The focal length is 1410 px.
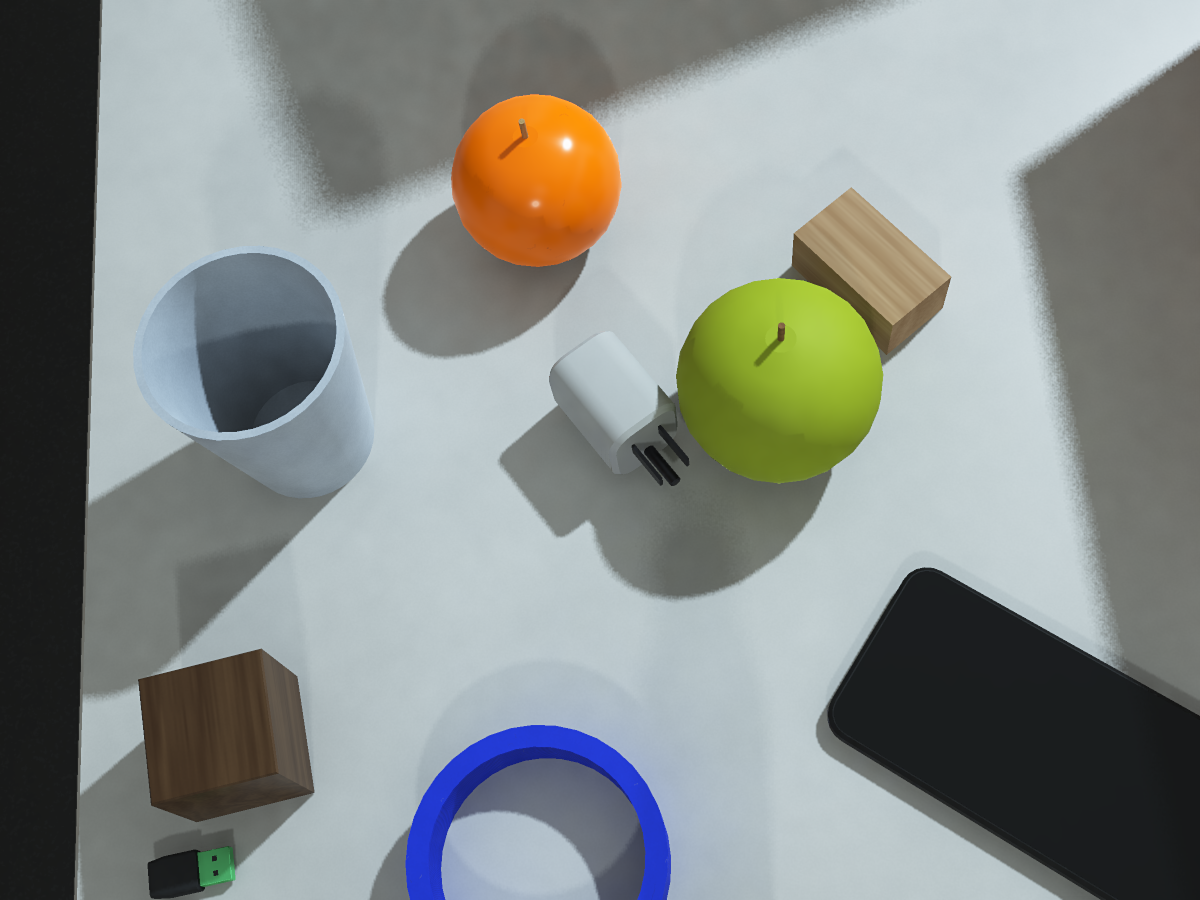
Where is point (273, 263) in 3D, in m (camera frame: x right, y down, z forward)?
(-0.120, -0.068, 0.518)

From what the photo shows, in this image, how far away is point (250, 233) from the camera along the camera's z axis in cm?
62.4

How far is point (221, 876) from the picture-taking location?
0.51 metres

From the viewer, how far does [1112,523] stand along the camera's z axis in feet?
1.77

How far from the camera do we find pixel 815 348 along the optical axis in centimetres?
50.1

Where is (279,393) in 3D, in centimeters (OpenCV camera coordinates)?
(-13.3, -2.4, 58.8)

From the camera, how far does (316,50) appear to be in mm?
658

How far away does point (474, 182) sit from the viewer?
1.829 feet

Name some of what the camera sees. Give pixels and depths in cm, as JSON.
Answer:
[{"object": "cup", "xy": [258, 367], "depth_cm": 57.1}, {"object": "block", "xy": [870, 268], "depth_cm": 55.9}]

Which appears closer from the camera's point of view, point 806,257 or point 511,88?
point 806,257

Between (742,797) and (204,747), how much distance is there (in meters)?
0.19

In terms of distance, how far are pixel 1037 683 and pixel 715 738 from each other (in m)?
0.12

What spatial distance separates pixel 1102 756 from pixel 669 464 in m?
0.19

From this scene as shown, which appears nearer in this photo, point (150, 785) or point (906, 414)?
point (150, 785)

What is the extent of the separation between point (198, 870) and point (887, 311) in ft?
1.09

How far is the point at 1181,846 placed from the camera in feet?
1.59

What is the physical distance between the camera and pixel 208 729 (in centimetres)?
49.5

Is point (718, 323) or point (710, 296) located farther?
point (710, 296)
